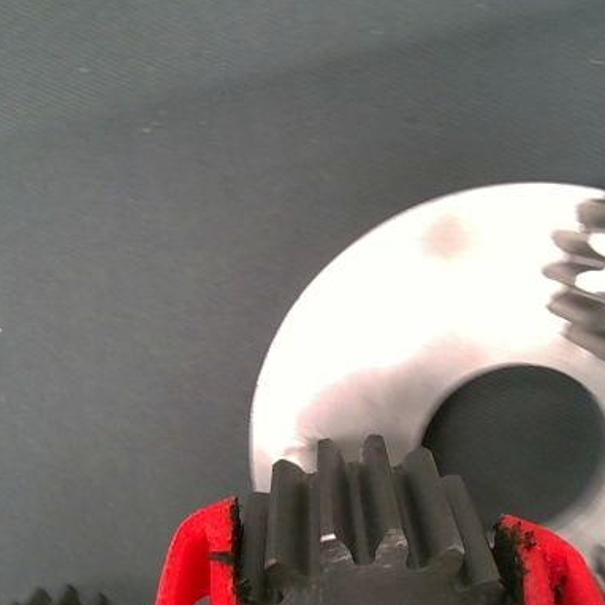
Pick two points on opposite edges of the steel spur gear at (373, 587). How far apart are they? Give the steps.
Physical size ≈ 3.2 cm
Edge pixels: (251, 604), (496, 570)
Size in the image = √((496 − 251)² + (604 − 570)²) = 247 px
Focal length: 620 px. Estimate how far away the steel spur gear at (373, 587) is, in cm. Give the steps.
Distance = focal length × physical size / size in the image = 620 × 3.2 / 247 = 8.0 cm
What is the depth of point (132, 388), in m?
0.176
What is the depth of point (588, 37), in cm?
14.7
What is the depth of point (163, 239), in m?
0.164
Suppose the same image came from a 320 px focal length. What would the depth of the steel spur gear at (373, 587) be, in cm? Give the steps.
Distance = focal length × physical size / size in the image = 320 × 3.2 / 247 = 4.1 cm
